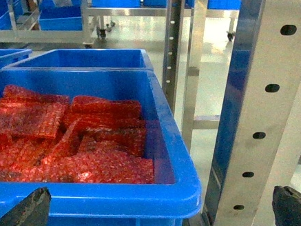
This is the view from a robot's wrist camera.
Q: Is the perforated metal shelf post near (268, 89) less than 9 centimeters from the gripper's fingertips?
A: no
